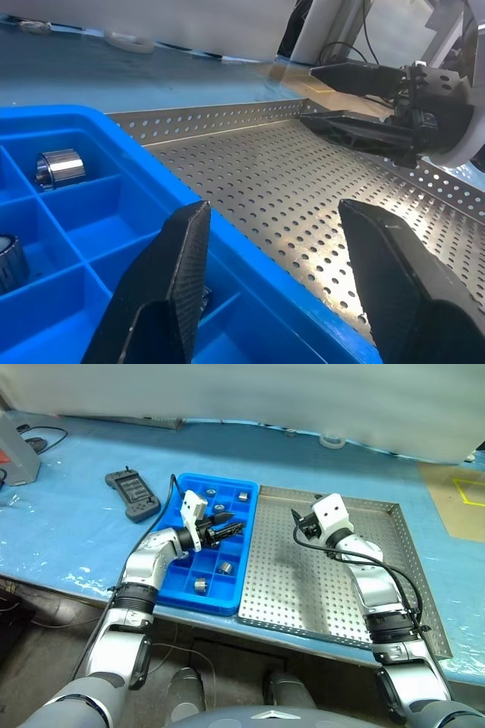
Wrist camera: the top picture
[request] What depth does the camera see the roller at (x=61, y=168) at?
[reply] 19 centimetres
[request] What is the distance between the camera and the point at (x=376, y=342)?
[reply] 8 centimetres
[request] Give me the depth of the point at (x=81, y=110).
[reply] 22 centimetres
